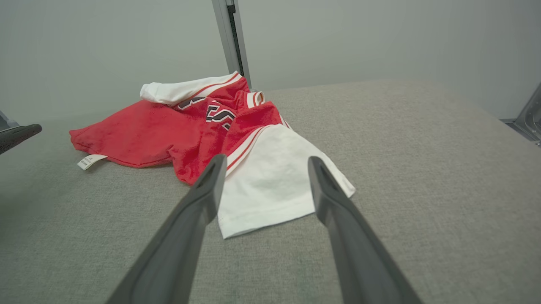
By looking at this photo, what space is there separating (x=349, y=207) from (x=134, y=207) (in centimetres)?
21.9

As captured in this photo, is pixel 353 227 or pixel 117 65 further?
pixel 117 65

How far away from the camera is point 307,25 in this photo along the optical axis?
0.570 m

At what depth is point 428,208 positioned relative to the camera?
18.1cm

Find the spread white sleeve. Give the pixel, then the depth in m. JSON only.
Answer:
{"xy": [270, 185], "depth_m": 0.191}

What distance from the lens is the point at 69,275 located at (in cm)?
16.8

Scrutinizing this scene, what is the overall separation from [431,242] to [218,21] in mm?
654

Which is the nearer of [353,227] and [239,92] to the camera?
[353,227]

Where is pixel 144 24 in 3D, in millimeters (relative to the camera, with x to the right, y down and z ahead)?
(-354, -355, 573)

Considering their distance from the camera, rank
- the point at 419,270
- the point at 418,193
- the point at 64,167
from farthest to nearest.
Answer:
the point at 64,167
the point at 418,193
the point at 419,270

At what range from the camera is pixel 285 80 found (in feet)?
2.204

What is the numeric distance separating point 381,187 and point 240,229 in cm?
14.1

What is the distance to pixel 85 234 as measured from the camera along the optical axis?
0.193 m

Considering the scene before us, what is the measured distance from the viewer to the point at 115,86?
0.696 meters

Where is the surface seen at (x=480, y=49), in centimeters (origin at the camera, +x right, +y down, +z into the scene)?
(62.6, -29.8, 57.8)

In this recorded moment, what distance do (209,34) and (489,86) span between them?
0.908 m

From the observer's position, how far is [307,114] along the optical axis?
313 millimetres

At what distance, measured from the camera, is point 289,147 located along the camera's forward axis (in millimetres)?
199
